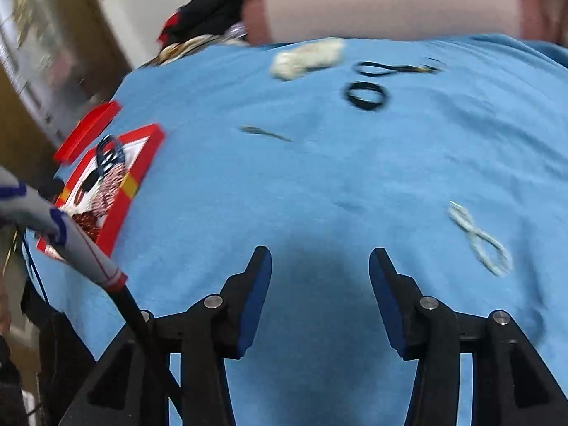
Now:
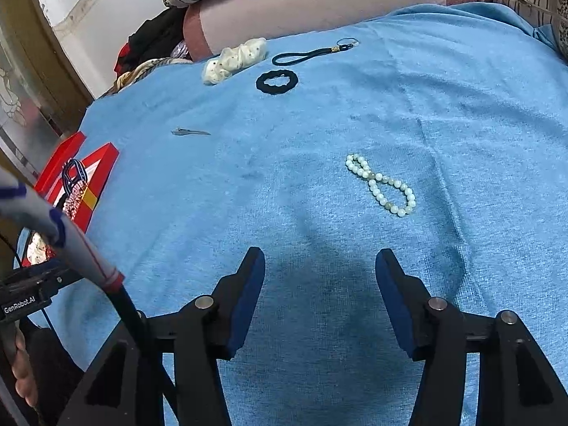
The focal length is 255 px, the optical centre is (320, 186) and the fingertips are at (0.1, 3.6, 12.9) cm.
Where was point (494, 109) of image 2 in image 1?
out of view
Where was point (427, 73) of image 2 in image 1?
[520, 125]
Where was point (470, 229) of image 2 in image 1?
[549, 296]
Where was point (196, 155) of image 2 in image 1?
[273, 164]
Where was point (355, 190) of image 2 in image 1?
[459, 242]
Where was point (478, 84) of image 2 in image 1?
[560, 146]
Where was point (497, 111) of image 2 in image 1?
out of view
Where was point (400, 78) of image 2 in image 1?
[493, 123]
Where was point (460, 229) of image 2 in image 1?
[542, 295]
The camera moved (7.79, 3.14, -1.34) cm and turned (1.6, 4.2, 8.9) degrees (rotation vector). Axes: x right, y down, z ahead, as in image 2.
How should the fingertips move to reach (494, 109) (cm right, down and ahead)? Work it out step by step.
Match in image 1: out of view, so can't triangulate
Depth by eye ~ 20.5 cm
Right of the camera ~ 17.6 cm
Down from the camera ~ -7.8 cm
From the fingertips = (right, down, depth) - fingertips = (17.6, -7.8, 20.5) - (0.1, 3.6, 12.9) = (17.5, -11.4, 7.6) cm
Would the fingertips close on that exact spot? no
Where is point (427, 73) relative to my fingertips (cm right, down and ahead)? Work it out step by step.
Match in image 1: (520, 125)
Lens distortion: too large to triangulate
Depth by eye ~ 25.9 cm
Right of the camera ~ 12.6 cm
Down from the camera ~ -13.2 cm
From the fingertips = (right, down, depth) - fingertips = (12.6, -13.2, 25.9) - (0.1, 3.6, 12.9) = (12.5, -16.8, 13.0) cm
Would the fingertips close on that exact spot? no
